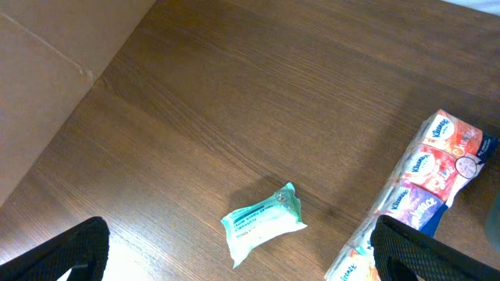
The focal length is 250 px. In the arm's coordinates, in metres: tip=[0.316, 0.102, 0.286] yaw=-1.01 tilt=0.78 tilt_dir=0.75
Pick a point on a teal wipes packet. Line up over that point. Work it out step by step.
Teal wipes packet: at (262, 226)
Going straight down, the gripper lands at: (283, 224)
Offset right in the image ≈ -0.028 m
Offset up in the image ≈ -0.004 m
Image right, in the arm's axes = (cos(yaw), sin(yaw)) = (cos(-1.01), sin(-1.01)) = (0.532, -0.847)
Image up, in the arm's axes = (-sin(yaw), cos(yaw)) = (0.847, 0.532)
Move = offset right × image right + offset up × image up = -0.028 × (0.532, -0.847) + (-0.004) × (0.847, 0.532) = (-0.018, 0.022) m
Goal = tip + move = (0.316, 0.102) + (-0.018, 0.022) = (0.298, 0.124) m
Length of the move = √((-0.018)² + 0.022²) = 0.028 m
Already lined up (within 0.02 m)? 0.028 ≥ 0.02, so no
